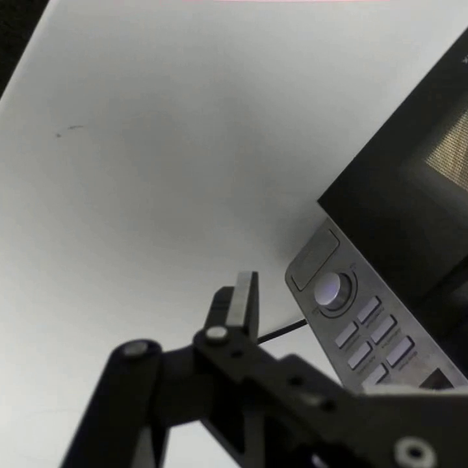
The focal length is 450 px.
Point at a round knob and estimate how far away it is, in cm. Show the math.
Position in the image: (332, 286)
Edges: (332, 272), (332, 310)
Apparent size = 310 − 272 = 38 px
Actual size ≈ 3.1 cm
Depth = focal length × actual size ÷ apparent size = 450 × 3.1 ÷ 38 = 36.7 cm
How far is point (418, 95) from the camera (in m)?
0.383
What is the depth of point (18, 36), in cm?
103.3
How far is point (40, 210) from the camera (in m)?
0.339
